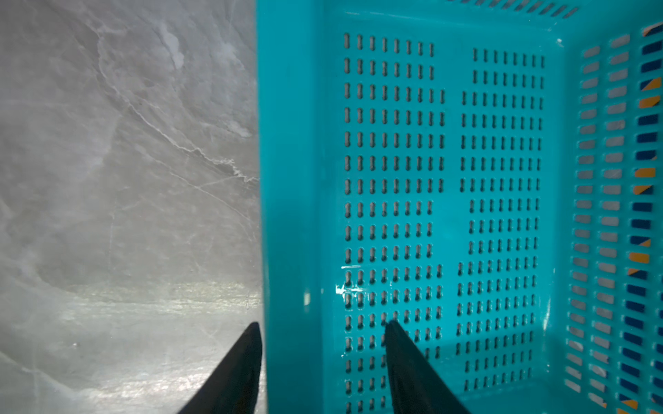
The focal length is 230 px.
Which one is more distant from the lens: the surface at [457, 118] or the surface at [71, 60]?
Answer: Checking the surface at [457, 118] against the surface at [71, 60], the farther from the camera turns out to be the surface at [457, 118].
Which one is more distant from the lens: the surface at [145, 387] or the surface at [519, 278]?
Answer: Checking the surface at [145, 387] against the surface at [519, 278], the farther from the camera turns out to be the surface at [519, 278].
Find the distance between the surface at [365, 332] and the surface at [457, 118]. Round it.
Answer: distance from the surface at [365, 332] to the surface at [457, 118] is roughly 16 centimeters
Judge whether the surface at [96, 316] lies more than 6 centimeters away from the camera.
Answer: yes
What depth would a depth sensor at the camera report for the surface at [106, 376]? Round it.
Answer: The estimated depth of the surface at [106, 376] from the camera is 14 centimeters.
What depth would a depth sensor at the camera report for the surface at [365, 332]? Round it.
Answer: Seen from the camera, the surface at [365, 332] lies at a depth of 17 centimeters.
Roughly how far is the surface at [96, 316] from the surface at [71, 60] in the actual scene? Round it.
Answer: Between the surface at [96, 316] and the surface at [71, 60], the distance is 14 centimeters.
